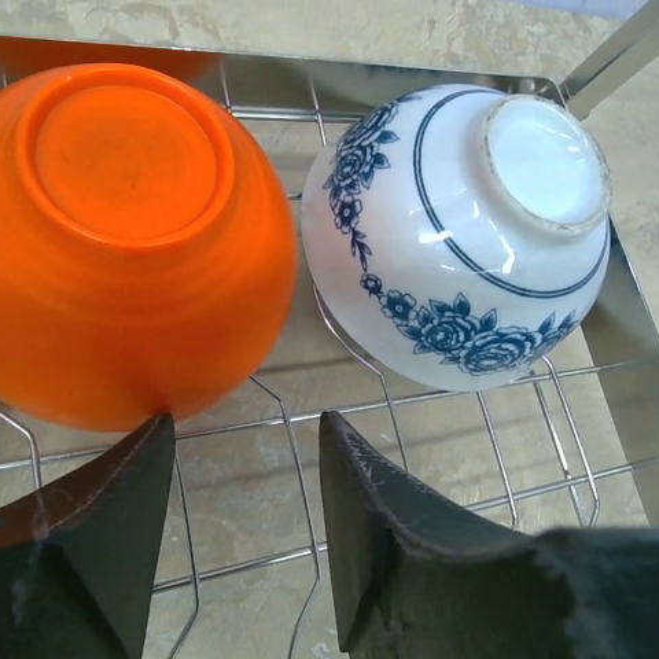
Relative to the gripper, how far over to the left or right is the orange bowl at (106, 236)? 2.7 centimeters left
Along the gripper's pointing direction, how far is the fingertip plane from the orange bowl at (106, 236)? 0.8 centimeters
